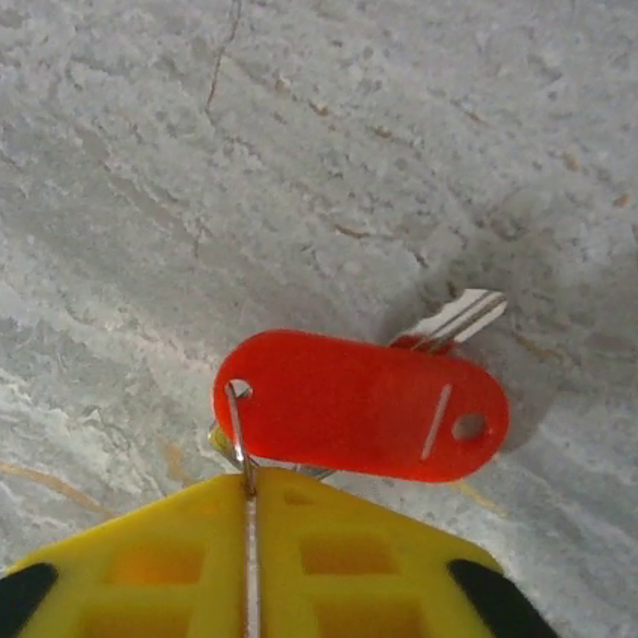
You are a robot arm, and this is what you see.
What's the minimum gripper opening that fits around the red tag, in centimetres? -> Approx. 2.0cm
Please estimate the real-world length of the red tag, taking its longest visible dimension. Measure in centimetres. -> Approx. 4.7cm
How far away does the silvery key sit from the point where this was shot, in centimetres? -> Approx. 9.7cm
